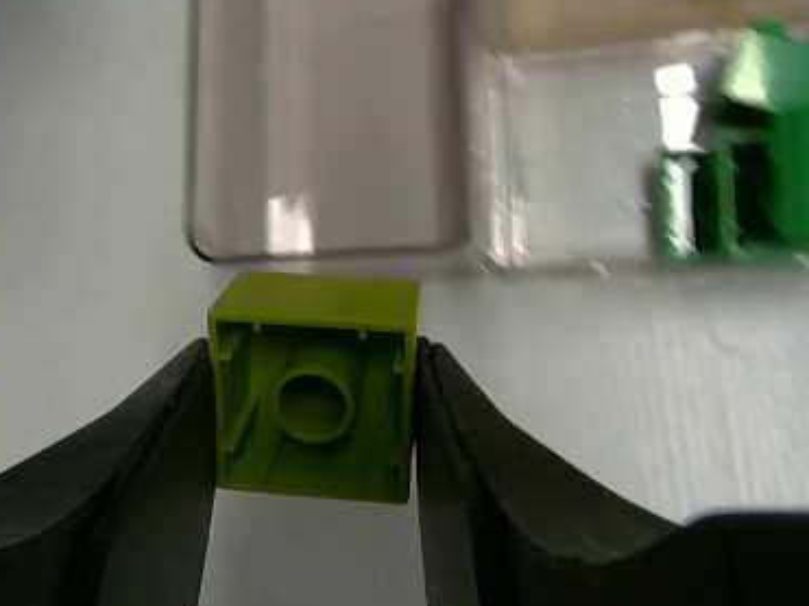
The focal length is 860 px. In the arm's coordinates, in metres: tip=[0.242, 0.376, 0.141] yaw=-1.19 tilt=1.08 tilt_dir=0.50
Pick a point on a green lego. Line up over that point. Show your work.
Green lego: at (315, 354)
Where the gripper would land: (319, 363)
Gap right in the picture ≈ 0.003 m
Gap up in the picture ≈ 0.000 m
Picture right, in the arm's axes = (cos(yaw), sin(yaw)) = (cos(-1.19), sin(-1.19)) = (0.372, -0.928)
Picture up, in the arm's axes = (-sin(yaw), cos(yaw)) = (0.928, 0.372)
Move = gap right · picture right + gap up · picture up = 0.003 · (0.372, -0.928) + 0.000 · (0.928, 0.372) = (0.001, -0.003) m
Target = tip + move = (0.242, 0.376) + (0.001, -0.003) = (0.243, 0.373) m
Distance to move = √(0.001² + (-0.003)²) = 0.003 m
Already lined up (within 0.02 m)? 0.003 < 0.02, so yes
